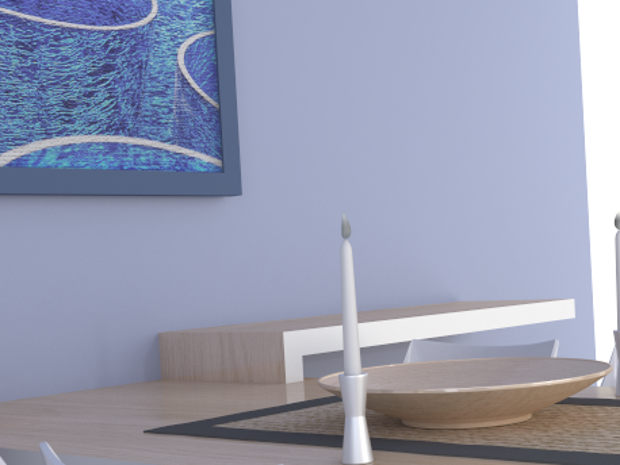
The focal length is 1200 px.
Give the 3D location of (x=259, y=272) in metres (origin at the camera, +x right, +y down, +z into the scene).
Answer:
(-0.14, 0.11, 3.43)

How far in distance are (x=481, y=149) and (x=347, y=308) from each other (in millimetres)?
2657

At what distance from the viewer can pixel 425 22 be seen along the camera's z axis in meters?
4.04

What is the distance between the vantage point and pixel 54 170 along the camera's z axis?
9.45 feet

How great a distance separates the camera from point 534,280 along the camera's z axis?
174 inches

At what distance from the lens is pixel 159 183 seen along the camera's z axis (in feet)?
10.2

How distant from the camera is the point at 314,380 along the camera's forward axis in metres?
2.87

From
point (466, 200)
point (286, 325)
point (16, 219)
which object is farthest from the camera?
point (466, 200)

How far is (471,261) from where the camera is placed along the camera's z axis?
13.6ft

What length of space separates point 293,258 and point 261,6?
73cm

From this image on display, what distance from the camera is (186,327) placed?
322 cm

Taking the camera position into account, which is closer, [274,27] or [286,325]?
[286,325]

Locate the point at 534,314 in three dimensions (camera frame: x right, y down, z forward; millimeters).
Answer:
(680, 248, 3598)

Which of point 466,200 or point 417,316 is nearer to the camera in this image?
point 417,316

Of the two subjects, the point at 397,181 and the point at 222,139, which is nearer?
the point at 222,139

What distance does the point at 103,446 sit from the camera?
198cm

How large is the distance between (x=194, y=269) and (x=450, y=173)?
46.7 inches

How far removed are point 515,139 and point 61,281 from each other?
2.01 meters

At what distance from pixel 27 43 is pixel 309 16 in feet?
3.39

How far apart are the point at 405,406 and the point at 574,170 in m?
3.02

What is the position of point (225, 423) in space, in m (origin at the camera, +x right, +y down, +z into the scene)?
(-0.15, 0.34, 2.15)

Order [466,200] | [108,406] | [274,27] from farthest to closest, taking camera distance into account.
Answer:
[466,200] → [274,27] → [108,406]

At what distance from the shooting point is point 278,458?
1738 mm
